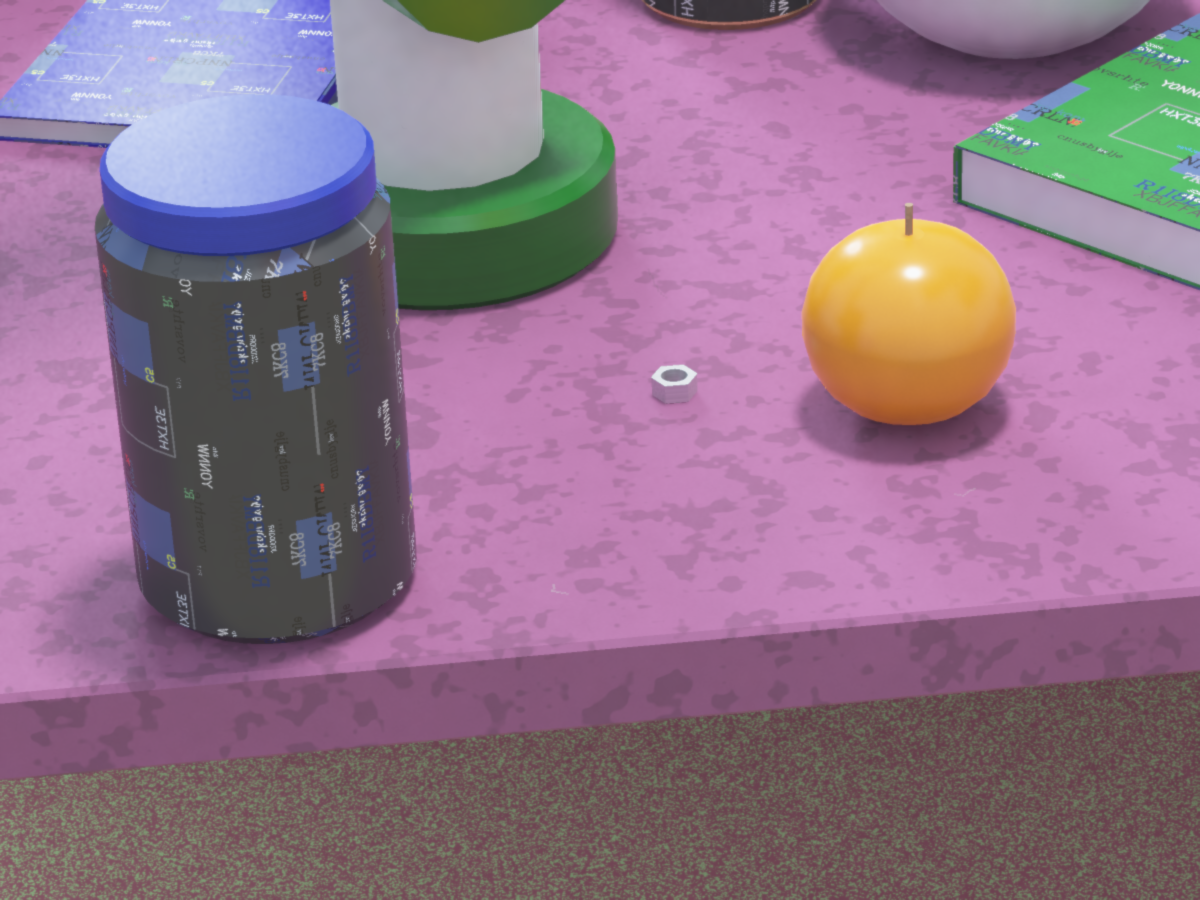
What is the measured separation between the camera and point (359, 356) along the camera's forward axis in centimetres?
104.8

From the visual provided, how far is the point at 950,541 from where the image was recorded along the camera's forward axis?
1.119 metres

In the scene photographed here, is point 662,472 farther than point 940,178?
No

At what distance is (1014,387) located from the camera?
1.199 metres

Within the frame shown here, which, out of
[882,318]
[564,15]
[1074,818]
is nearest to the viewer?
[882,318]

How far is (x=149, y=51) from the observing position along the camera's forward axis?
143.0cm

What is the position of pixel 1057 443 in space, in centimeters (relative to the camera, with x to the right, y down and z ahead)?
(14.3, -0.2, 116.7)

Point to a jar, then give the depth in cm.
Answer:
(257, 366), 103.3 cm

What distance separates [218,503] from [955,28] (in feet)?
1.462

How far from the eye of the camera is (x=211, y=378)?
40.74 inches

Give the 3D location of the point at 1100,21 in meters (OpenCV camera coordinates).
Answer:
(0.186, -0.159, 1.388)

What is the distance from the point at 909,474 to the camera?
45.44 inches

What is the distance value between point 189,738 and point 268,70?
15.77 inches

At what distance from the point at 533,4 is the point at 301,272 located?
233 millimetres

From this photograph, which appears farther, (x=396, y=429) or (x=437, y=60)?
(x=437, y=60)

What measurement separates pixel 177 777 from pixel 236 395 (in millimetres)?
1386

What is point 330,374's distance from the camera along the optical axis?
1.042 metres

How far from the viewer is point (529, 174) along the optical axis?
1268mm
